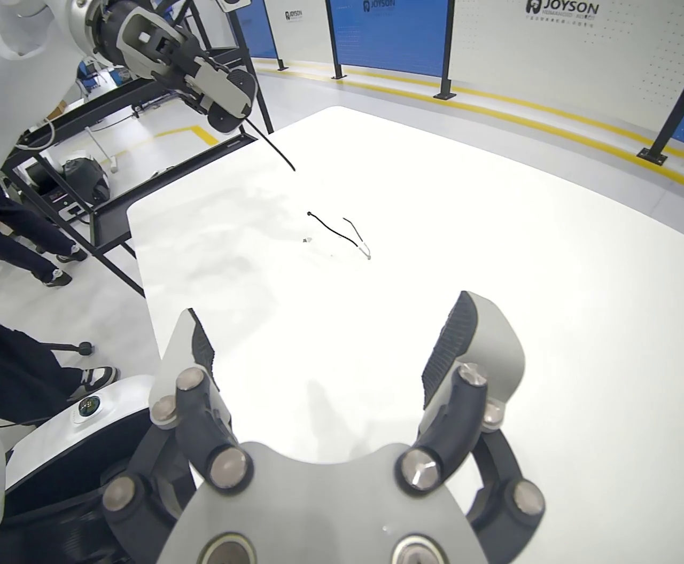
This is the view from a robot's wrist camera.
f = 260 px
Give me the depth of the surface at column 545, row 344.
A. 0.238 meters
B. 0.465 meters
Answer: A. 0.238 meters
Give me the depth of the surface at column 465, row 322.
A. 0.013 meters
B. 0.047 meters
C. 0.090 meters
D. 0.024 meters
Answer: C. 0.090 meters
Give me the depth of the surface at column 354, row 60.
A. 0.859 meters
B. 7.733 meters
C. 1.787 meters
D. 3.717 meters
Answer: C. 1.787 meters
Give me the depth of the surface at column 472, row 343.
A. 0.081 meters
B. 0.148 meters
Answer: A. 0.081 meters
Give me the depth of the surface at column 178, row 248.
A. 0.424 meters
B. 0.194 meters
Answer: A. 0.424 meters
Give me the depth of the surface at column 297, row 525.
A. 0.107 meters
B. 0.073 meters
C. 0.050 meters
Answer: C. 0.050 meters
